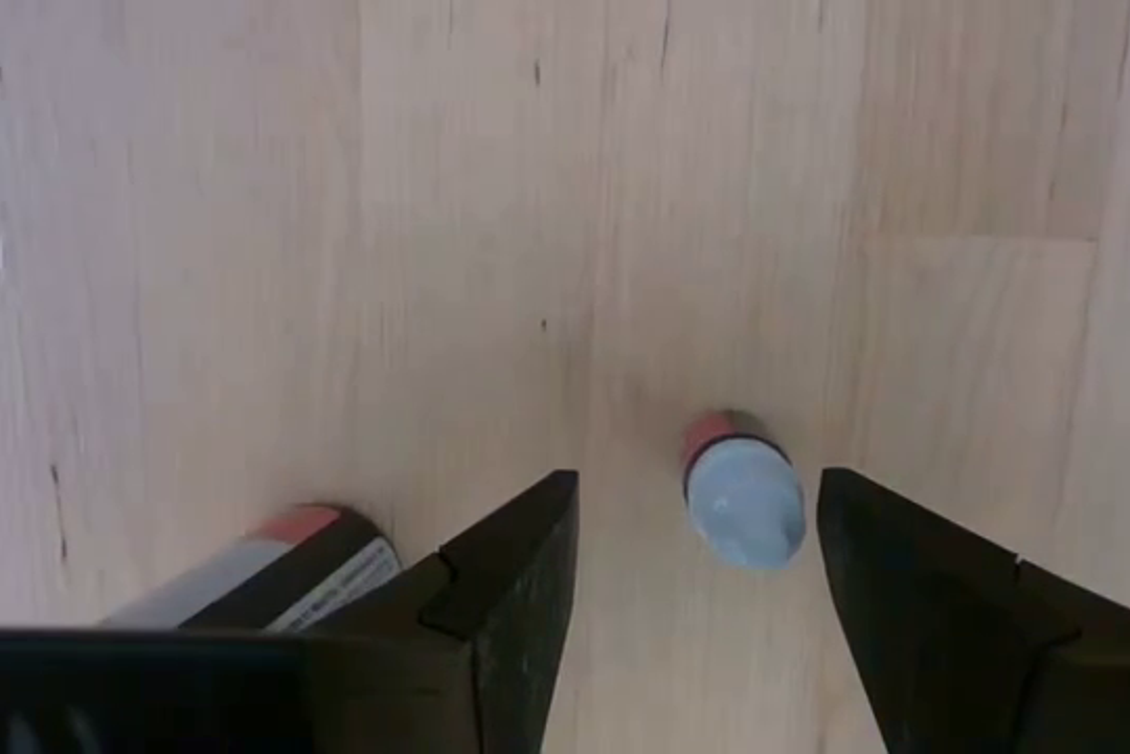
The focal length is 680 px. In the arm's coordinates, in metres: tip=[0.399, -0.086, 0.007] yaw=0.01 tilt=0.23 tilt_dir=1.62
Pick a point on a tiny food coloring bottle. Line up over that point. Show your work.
Tiny food coloring bottle: pixel (741, 493)
Going straight down, the gripper lands at: (675, 479)
Offset right in the image ≈ 0.007 m
Offset up in the image ≈ 0.007 m (measured in the arm's xy plane; from this camera angle, the point appears below the landing spot)
Image right, in the arm's axes = (cos(yaw), sin(yaw)) = (cos(0.01), sin(0.01)) = (1.000, 0.010)
Image up, in the arm's axes = (-sin(yaw), cos(yaw)) = (-0.010, 1.000)
Move = offset right × image right + offset up × image up = 0.007 × (1.000, 0.010) + 0.007 × (-0.010, 1.000) = (0.007, 0.007) m
New position = tip + move = (0.399, -0.086) + (0.007, 0.007) = (0.406, -0.079) m
Distance to move = √(0.007² + 0.007²) = 0.010 m
Lined up to begin with (within 0.02 m)? 0.010 < 0.02, so yes
